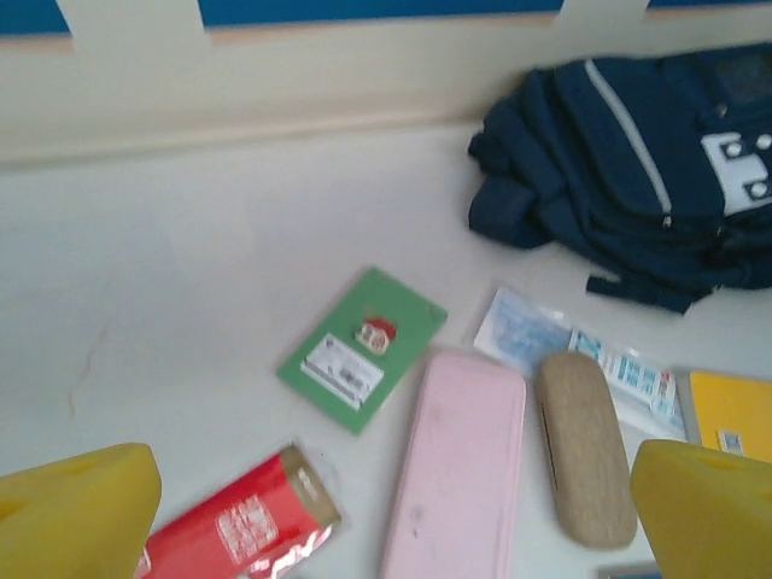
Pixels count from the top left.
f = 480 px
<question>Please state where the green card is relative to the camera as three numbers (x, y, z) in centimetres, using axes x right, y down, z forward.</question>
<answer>(-3.0, 6.5, 42.5)</answer>
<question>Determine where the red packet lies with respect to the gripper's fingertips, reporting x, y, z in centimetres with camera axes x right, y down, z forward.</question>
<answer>(-8.7, 13.8, 26.6)</answer>
